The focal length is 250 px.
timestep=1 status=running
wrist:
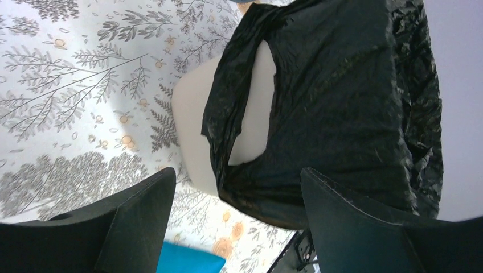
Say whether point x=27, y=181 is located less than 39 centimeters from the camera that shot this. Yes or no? Yes
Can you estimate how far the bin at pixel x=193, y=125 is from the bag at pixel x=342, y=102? 18.4 centimeters
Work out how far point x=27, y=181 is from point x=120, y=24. 19.6 centimeters
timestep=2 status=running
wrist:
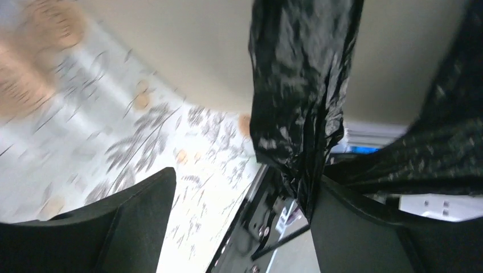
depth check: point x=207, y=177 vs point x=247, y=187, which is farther Point x=247, y=187
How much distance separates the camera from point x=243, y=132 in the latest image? 29.1 centimeters
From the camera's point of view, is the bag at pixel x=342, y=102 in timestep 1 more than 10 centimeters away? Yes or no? Yes
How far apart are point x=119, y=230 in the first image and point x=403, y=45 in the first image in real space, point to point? 30.9 centimeters
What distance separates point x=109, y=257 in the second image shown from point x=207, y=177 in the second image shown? 17.3 centimeters
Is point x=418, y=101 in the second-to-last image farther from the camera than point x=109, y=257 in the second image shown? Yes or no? Yes
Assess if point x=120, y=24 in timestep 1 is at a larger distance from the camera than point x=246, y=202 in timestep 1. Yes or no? Yes
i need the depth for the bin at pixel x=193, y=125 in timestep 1 29.2 centimeters
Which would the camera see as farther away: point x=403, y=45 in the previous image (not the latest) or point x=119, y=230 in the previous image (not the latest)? Point x=403, y=45 in the previous image (not the latest)
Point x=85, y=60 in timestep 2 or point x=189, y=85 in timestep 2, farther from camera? Point x=189, y=85 in timestep 2
